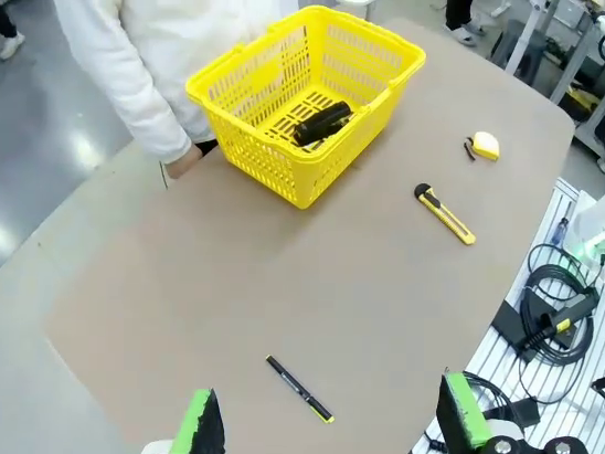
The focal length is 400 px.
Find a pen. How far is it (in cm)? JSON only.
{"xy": [300, 389], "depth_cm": 55.7}
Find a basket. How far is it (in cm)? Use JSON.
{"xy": [306, 99], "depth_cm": 79.1}
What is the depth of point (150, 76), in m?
0.64
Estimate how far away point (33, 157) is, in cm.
188.2
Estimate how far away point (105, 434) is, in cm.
132.4
